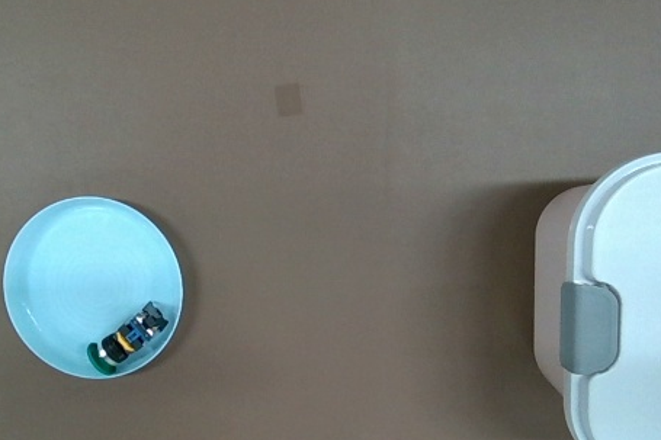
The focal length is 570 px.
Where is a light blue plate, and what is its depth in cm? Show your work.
Pixel: (67, 280)
Endpoints: (93, 196), (93, 378)
Size in the image = 378 - 196 = 182 px
Real size: about 18.3 cm
Distance = focal length * real size / size in the image = 570 * 18.3 / 182 = 57.3 cm
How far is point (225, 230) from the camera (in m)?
0.559
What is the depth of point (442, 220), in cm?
53.5
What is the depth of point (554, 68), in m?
0.508
